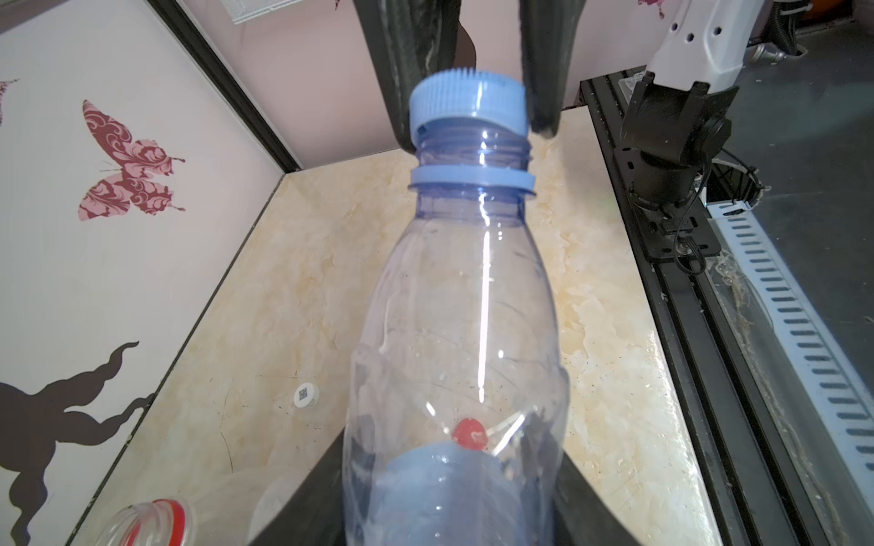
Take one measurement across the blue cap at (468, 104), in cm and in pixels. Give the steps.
Actual size ≈ 2.7 cm
Edges: (409, 110), (524, 99)
Apparent size = sqrt((524 - 409)^2 + (110 - 99)^2) = 116 px
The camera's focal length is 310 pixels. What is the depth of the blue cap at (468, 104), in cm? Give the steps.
Depth = focal length * actual size / apparent size = 310 * 2.7 / 116 = 7.2 cm
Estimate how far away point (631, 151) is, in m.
0.46
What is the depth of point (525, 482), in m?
0.06
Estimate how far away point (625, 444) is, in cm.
27.4
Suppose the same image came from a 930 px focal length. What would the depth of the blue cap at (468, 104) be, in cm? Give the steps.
Depth = focal length * actual size / apparent size = 930 * 2.7 / 116 = 21.6 cm
